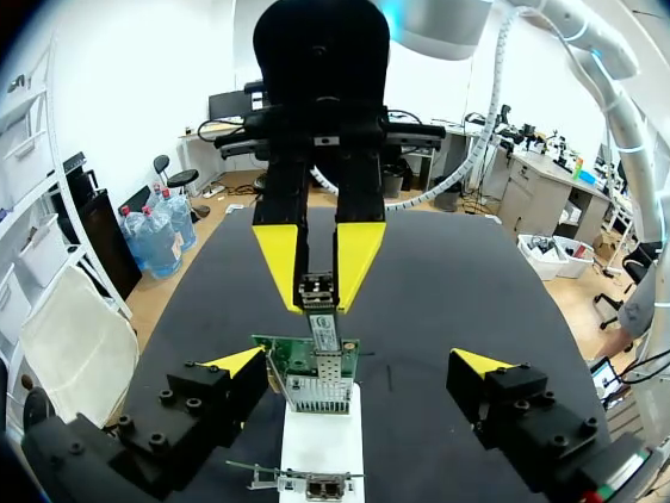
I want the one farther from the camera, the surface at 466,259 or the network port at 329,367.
the surface at 466,259

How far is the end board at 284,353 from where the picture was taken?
15.4cm

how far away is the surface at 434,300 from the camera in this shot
35.5cm

